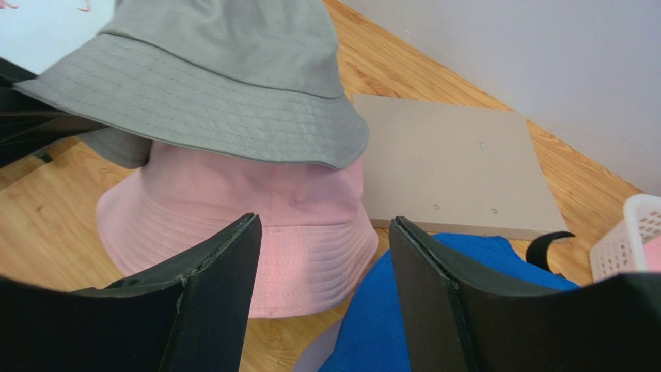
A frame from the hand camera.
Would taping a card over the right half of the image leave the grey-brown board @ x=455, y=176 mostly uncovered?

no

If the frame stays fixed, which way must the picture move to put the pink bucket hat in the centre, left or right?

right

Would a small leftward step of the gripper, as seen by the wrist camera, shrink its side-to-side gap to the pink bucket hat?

yes

